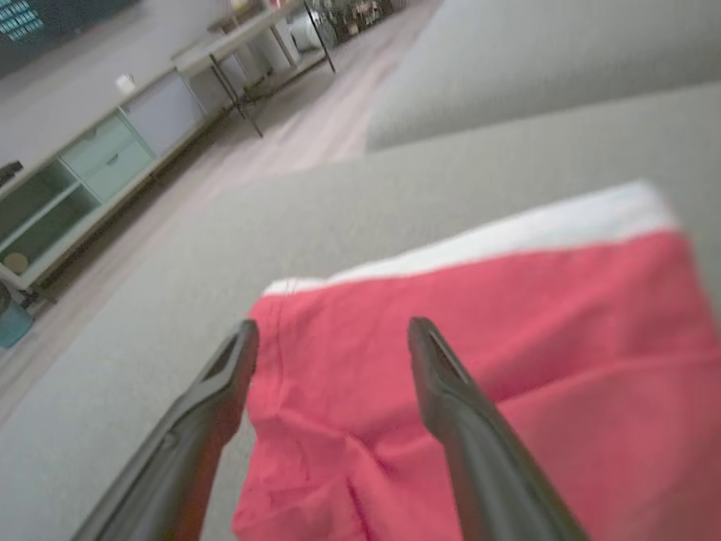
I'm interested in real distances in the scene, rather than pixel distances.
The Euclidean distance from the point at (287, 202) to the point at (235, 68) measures 9.3 ft.
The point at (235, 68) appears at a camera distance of 9.0 ft.
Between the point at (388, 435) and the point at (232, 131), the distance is 8.8 ft.
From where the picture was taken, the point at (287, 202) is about 1.3 ft away.
